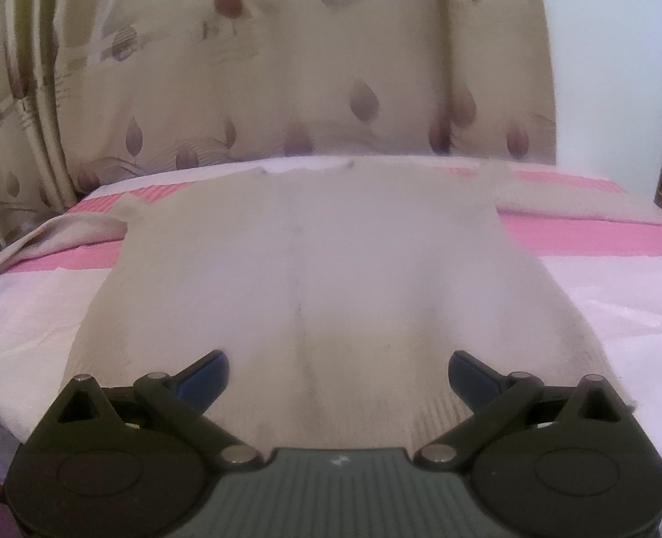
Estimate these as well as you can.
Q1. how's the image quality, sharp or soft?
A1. It's soft and a bit hazy, with little fine detail.

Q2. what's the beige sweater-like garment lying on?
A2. It's lying on a pink and white striped cloth.

Q3. What's the range from the camera to the spot at pixel (374, 88)?
A3. 57.3cm

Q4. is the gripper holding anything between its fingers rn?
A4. No, there's nothing between the fingers.

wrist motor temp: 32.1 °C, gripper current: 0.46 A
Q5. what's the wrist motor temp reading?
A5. 32.1 °C

Q6. Tell me the distance from the viewpoint to the spot at pixel (563, 101).
A6. 52.8cm

